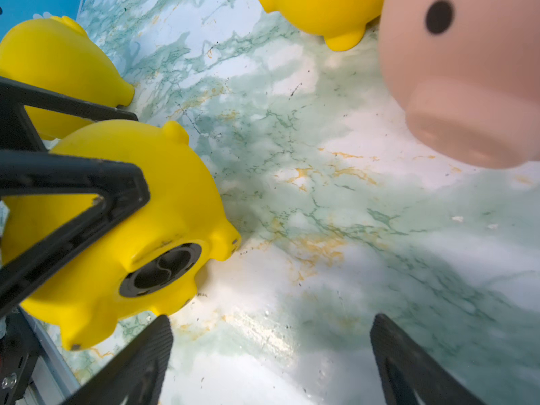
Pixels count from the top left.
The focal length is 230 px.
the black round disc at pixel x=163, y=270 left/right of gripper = Left
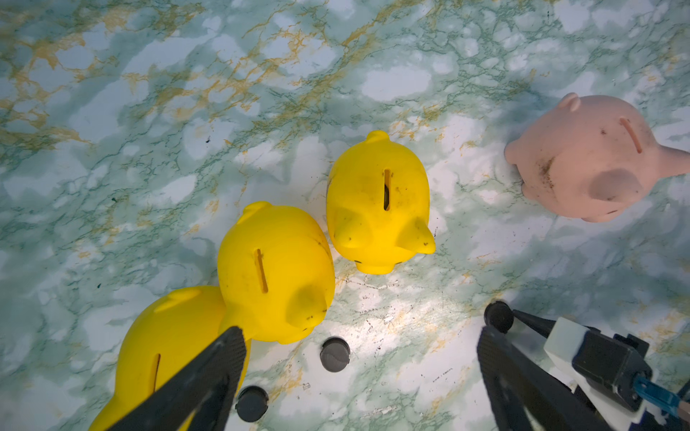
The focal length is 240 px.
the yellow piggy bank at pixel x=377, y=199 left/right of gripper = Right
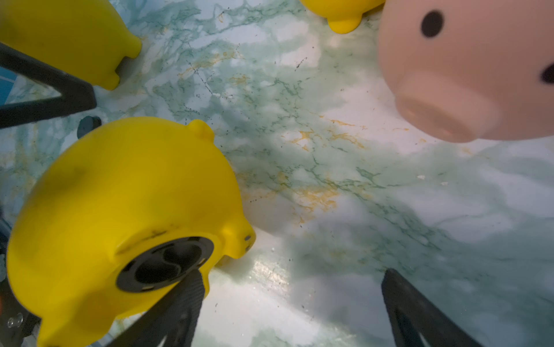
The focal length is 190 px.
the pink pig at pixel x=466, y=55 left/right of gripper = Right
